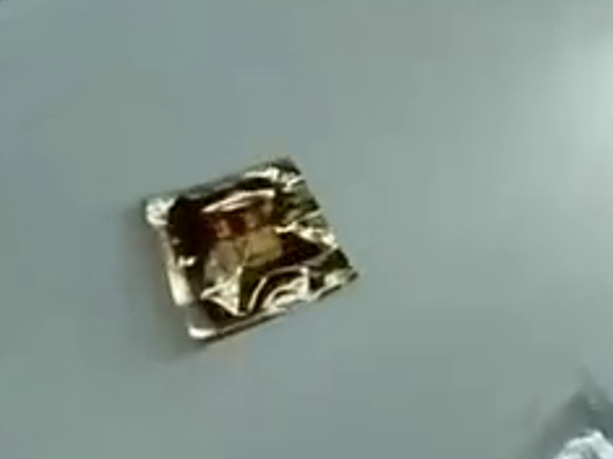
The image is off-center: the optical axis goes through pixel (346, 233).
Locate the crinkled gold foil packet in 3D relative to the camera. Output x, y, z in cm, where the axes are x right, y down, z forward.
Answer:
(-3.2, 0.9, 20.0)
